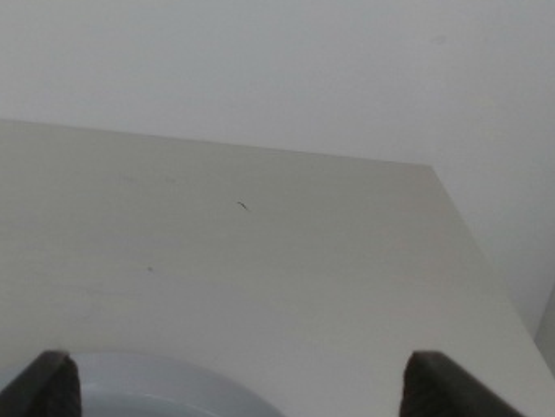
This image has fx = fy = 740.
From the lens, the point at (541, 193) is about 70.3 cm away.
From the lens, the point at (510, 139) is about 67.4 cm away.
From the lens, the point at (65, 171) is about 55.4 cm away.
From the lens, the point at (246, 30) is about 60.5 cm away.
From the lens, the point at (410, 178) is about 64.6 cm away.
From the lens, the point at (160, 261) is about 46.5 cm away.
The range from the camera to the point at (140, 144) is 62.1 cm.
